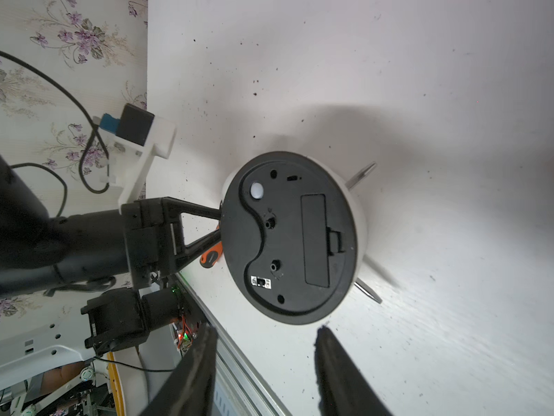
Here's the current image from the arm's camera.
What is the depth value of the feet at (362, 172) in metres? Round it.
roughly 0.19 m

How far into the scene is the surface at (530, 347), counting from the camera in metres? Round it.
roughly 0.13 m

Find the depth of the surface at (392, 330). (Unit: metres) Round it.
roughly 0.18 m

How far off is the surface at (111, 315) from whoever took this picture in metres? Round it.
roughly 0.36 m

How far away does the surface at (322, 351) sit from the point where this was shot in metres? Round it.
roughly 0.09 m

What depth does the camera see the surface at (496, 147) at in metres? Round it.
roughly 0.13 m

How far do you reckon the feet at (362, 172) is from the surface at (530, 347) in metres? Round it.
roughly 0.13 m

